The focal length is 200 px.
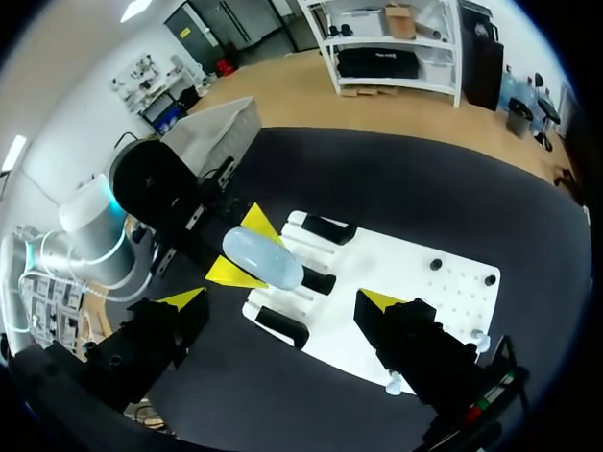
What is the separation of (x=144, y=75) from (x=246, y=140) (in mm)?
4228

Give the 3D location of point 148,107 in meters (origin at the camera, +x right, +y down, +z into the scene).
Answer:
(-2.783, -2.197, 2.453)

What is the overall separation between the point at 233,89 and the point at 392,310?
3609 mm

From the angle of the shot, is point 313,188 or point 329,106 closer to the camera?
point 313,188

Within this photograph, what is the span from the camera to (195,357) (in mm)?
231

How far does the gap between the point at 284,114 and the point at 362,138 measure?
1.723 m

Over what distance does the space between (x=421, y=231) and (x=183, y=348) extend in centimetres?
24.8

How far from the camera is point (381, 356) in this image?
0.228 ft

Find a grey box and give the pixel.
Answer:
(221, 127)

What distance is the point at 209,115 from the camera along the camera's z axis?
17.19 inches

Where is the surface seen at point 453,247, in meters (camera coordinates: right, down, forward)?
(0.181, 0.026, 0.191)

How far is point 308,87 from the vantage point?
73.02 inches

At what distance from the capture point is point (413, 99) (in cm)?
129.5

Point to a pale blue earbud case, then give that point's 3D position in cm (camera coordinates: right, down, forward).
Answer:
[262,259], at (-2.2, 1.9, 11.2)

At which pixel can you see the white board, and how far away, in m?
[418,279], 0.189 m

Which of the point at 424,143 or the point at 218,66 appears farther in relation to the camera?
the point at 218,66

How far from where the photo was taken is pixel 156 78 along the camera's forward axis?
7.774 ft

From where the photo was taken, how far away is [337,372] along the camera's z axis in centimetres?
17.8

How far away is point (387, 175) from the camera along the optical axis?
10.34 inches

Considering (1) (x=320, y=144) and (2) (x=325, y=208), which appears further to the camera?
(1) (x=320, y=144)
